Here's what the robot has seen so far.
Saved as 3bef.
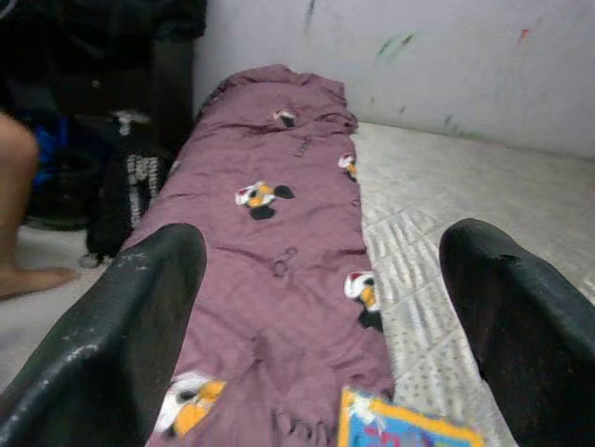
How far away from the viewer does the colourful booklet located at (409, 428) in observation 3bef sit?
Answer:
Approx. 42.1 cm
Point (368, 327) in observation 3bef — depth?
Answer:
Approx. 54.5 cm
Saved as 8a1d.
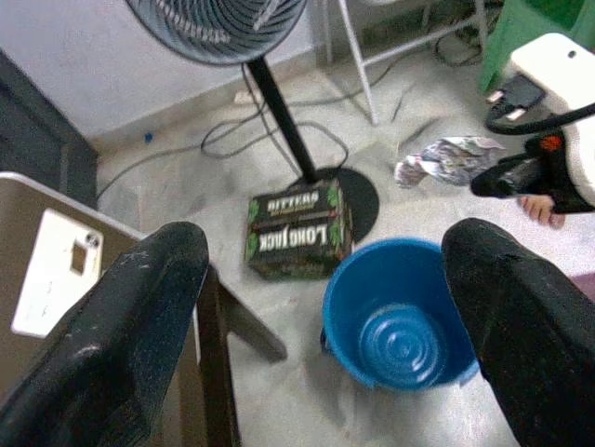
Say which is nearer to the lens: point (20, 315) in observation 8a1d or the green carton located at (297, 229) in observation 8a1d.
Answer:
Point (20, 315) in observation 8a1d
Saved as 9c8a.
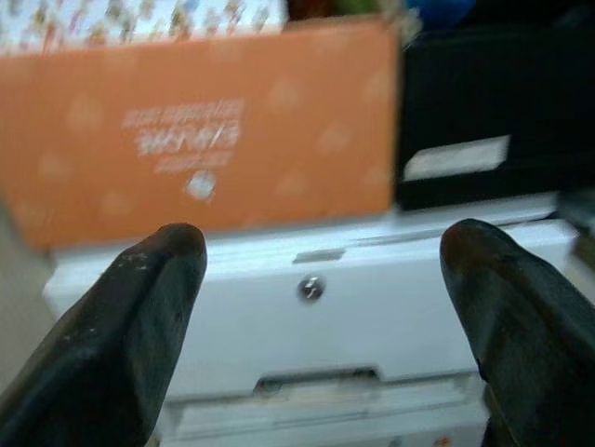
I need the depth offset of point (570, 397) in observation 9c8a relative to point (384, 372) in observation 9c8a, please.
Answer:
Approx. -31.8 cm
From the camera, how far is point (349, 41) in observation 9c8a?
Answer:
Approx. 23.1 cm
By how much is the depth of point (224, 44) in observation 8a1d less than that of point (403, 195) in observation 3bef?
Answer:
41.9 cm
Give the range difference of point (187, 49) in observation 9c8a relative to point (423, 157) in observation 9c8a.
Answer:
Approx. -4.2 cm
